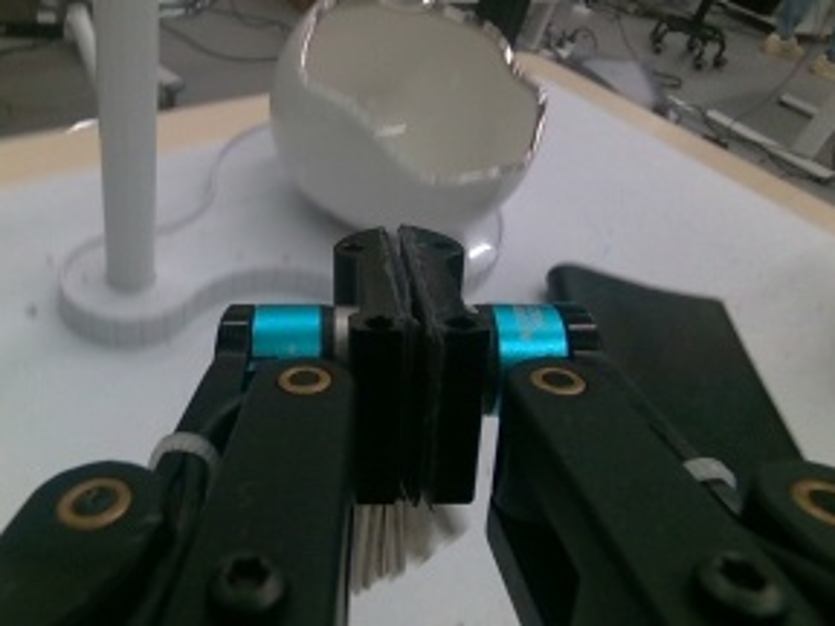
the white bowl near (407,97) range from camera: 365mm
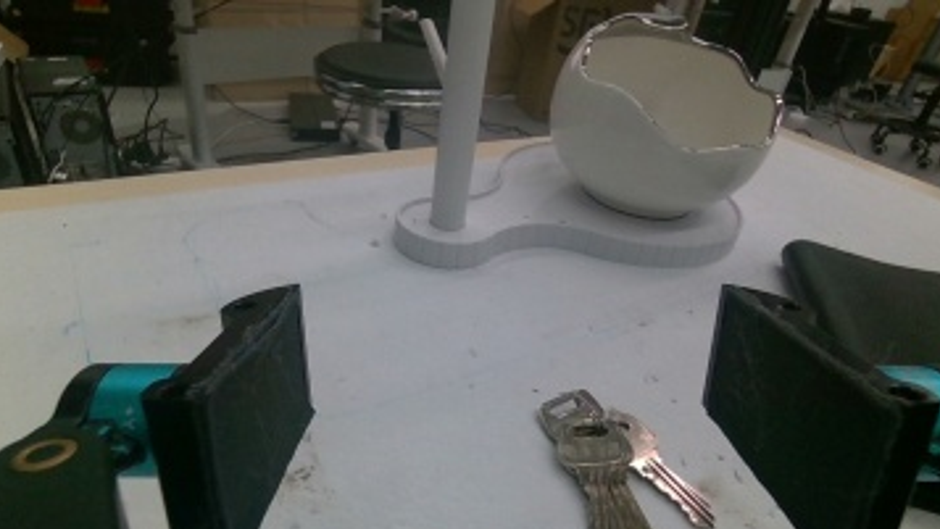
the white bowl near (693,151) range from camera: 310mm
